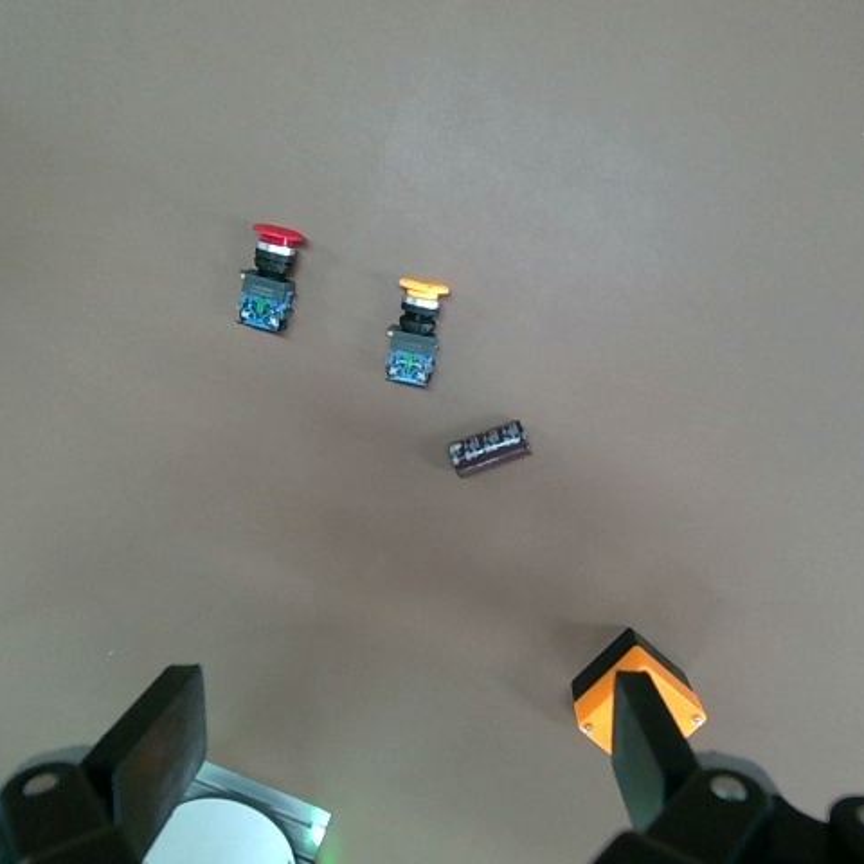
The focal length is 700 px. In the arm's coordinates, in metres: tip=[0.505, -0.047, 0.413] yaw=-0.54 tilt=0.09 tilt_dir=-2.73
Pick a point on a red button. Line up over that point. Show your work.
Red button: pixel (274, 234)
Going straight down, the gripper lands at: (468, 413)
Offset right in the picture ≈ -0.142 m
Offset up in the picture ≈ 0.141 m
Picture right, in the arm's axes = (cos(yaw), sin(yaw)) = (cos(-0.54), sin(-0.54)) = (0.858, -0.514)
Picture up, in the arm's axes = (-sin(yaw), cos(yaw)) = (0.514, 0.858)
Move = offset right * picture right + offset up * picture up = -0.142 * (0.858, -0.514) + 0.141 * (0.514, 0.858) = (-0.049, 0.194) m
Target = tip + move = (0.505, -0.047) + (-0.049, 0.194) = (0.456, 0.147) m
Length of the move = sqrt((-0.049)^2 + 0.194^2) = 0.200 m
Lined up before the move (within 0.02 m)? 0.200 >= 0.02, so no
